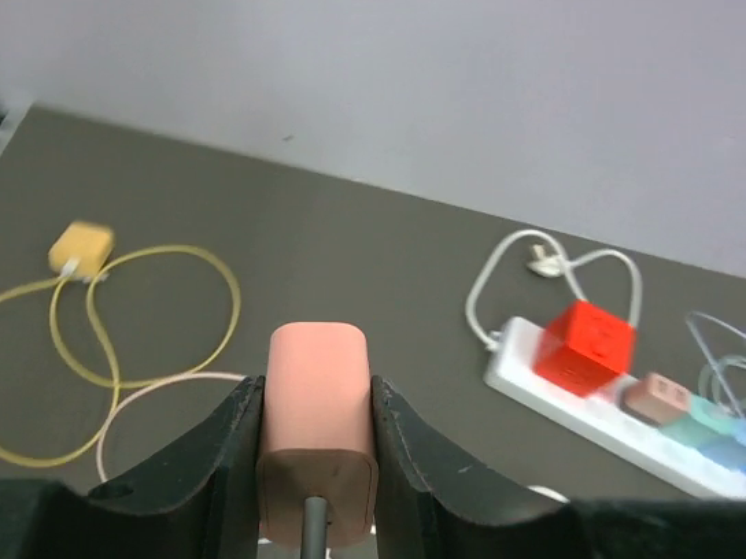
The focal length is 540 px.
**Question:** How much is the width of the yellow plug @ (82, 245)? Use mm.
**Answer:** 46 mm

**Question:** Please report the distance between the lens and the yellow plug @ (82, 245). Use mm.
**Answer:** 492 mm

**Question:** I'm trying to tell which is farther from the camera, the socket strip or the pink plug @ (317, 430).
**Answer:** the socket strip

